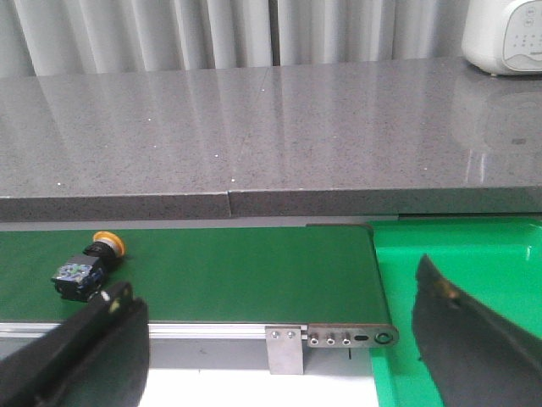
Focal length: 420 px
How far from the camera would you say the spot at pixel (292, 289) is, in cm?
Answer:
42.2 centimeters
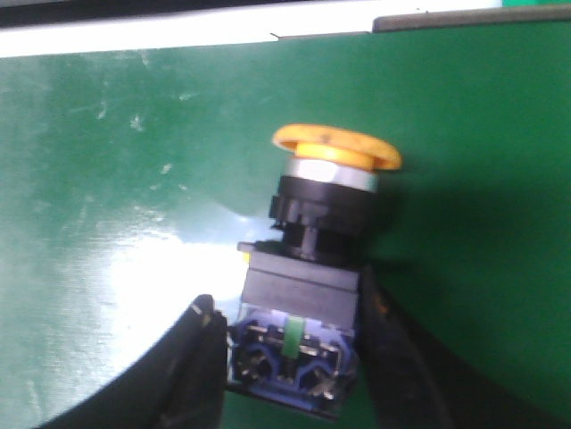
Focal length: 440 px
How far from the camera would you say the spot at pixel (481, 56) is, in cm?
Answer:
14.7 centimeters
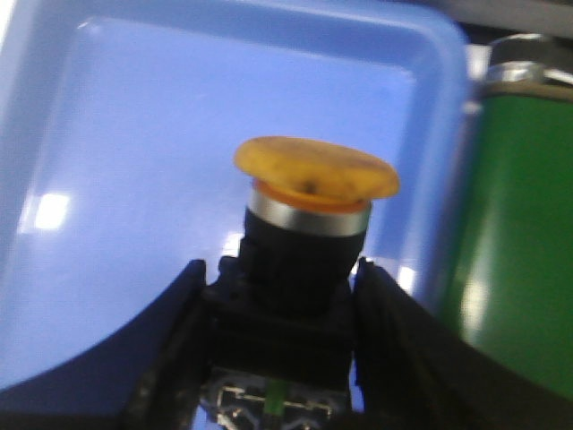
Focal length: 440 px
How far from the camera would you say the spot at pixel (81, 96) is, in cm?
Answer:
27.6 centimeters
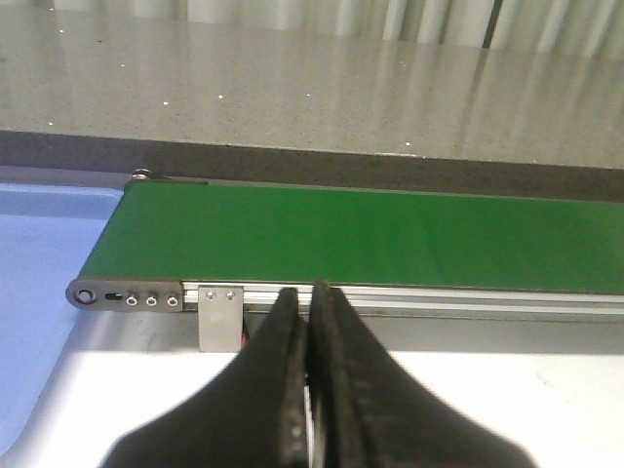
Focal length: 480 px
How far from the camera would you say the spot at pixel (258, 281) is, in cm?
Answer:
35.8 centimeters
